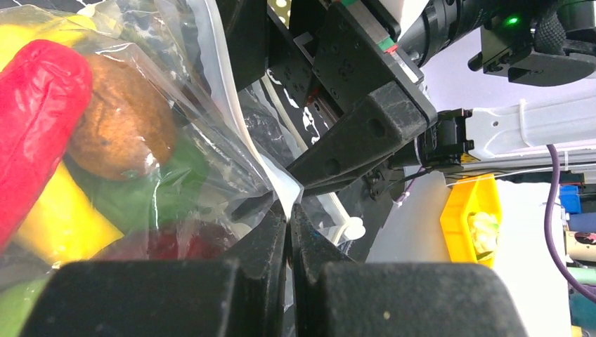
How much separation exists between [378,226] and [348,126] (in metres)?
0.416

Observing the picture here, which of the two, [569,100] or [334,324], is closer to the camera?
[334,324]

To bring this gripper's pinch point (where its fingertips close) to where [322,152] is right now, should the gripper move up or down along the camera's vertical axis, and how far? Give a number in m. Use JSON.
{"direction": "up", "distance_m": 0.026}

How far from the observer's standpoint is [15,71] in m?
0.114

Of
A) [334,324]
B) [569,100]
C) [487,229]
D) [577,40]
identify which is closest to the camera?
[334,324]

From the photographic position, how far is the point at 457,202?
76.1 cm

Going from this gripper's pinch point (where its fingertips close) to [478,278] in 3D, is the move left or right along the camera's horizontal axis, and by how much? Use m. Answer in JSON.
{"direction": "right", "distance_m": 0.022}

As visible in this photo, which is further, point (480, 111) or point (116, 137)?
point (480, 111)

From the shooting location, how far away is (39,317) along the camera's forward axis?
0.098 feet

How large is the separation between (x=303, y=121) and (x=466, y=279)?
36.0 cm

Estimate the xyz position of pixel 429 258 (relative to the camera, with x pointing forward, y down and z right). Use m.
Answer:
(0.669, 0.192, 0.304)

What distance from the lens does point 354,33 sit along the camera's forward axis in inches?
4.44

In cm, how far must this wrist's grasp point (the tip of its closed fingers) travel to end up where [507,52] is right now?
15.9

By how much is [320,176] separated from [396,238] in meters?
0.464

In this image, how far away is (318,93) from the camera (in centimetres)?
18.9

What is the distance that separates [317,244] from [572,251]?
120.66 inches

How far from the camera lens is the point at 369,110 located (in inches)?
4.37

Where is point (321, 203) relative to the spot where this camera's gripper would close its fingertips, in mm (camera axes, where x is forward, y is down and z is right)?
(58, 5, 22)

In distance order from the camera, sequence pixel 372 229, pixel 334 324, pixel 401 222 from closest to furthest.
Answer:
pixel 334 324
pixel 372 229
pixel 401 222

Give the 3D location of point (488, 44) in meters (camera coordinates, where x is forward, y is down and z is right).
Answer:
(0.189, -0.080, 0.123)

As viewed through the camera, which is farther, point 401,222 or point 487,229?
point 487,229

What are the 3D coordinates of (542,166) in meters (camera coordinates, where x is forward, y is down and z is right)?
(0.642, -0.010, 0.534)

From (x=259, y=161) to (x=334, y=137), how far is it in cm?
3.4

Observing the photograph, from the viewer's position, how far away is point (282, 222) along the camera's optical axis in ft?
0.363

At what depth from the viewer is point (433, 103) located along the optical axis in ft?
2.471

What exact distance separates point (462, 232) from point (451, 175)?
15.9 centimetres

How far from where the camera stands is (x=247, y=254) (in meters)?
0.082
